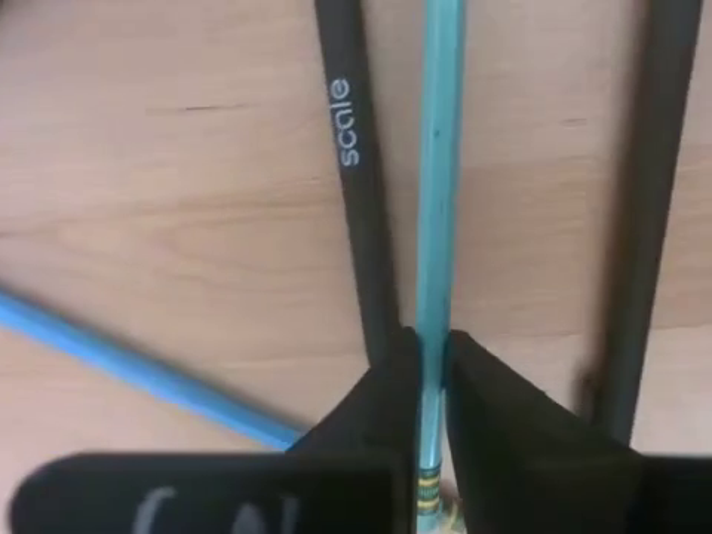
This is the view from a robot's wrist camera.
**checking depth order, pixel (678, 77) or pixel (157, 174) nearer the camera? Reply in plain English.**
Looks like pixel (678, 77).

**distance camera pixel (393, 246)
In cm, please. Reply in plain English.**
I'd estimate 12.2 centimetres.

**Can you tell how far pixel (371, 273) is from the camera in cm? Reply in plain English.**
The camera is 11.9 centimetres from pixel (371, 273).

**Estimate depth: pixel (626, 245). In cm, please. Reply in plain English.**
It's 11.2 centimetres away.

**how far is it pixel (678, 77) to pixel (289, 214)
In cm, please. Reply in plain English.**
Best guess: 9.2 centimetres.

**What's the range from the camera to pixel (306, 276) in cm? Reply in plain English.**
Around 12.8 centimetres.

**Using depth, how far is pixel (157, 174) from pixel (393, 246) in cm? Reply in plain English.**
~6.1 centimetres

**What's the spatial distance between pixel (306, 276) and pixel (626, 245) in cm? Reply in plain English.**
roughly 8.0 centimetres

